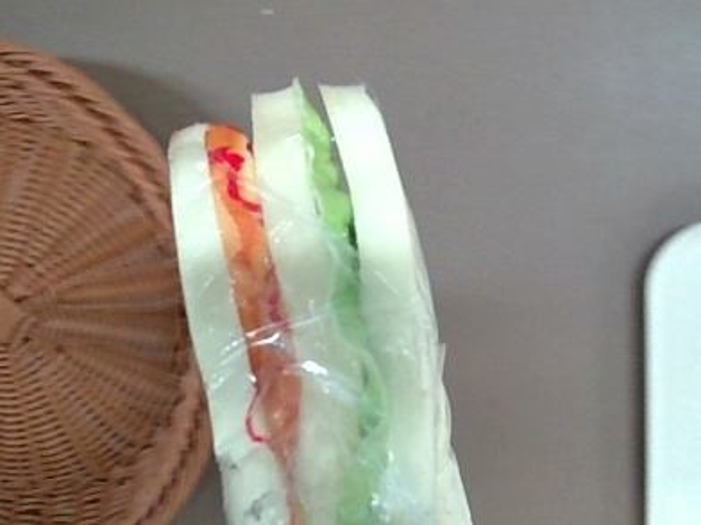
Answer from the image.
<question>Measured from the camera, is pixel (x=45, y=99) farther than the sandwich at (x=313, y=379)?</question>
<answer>Yes</answer>
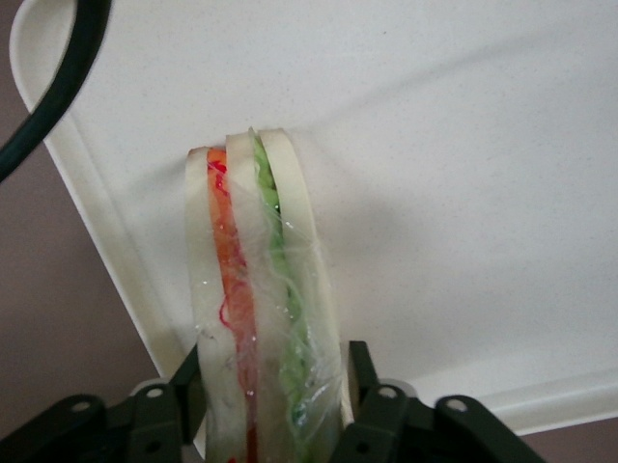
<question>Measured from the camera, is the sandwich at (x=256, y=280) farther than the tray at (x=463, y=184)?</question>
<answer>No</answer>
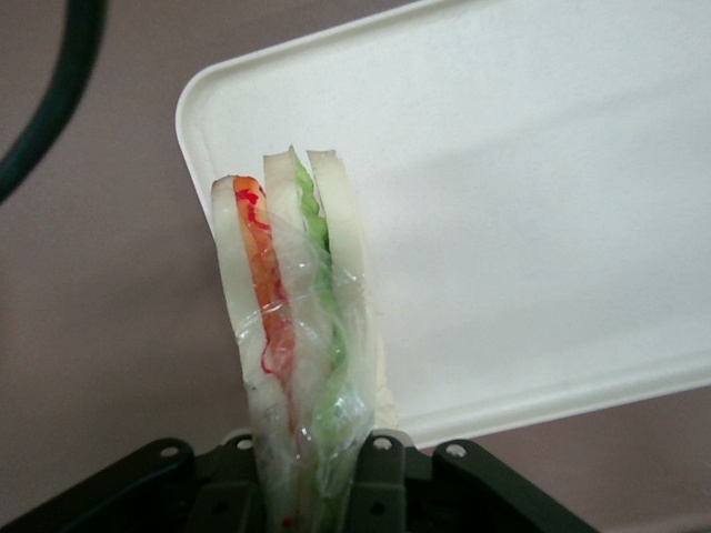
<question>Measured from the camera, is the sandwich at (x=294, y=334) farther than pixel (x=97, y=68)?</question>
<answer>No</answer>
